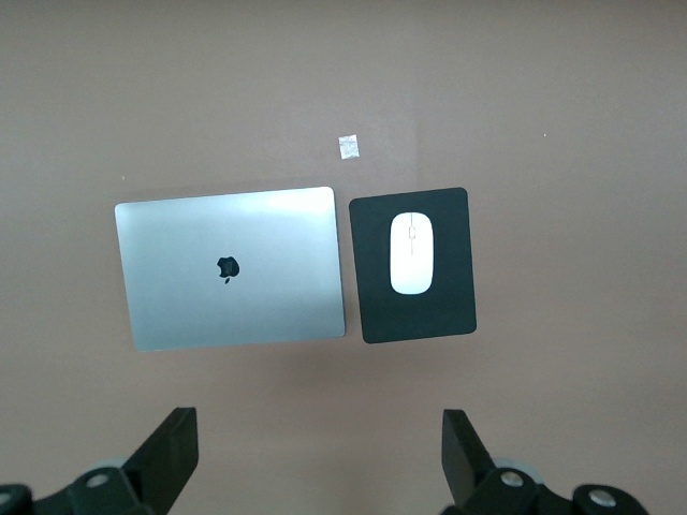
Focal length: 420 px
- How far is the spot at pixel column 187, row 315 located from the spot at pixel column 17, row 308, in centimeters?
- About 25.2 cm
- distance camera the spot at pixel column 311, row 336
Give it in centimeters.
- About 59.0 cm
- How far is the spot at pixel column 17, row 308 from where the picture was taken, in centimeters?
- About 59.9 cm
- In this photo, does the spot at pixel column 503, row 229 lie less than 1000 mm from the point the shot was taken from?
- Yes
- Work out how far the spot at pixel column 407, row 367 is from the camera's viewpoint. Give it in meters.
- About 0.603 m
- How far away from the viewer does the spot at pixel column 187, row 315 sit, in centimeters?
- About 58.9 cm
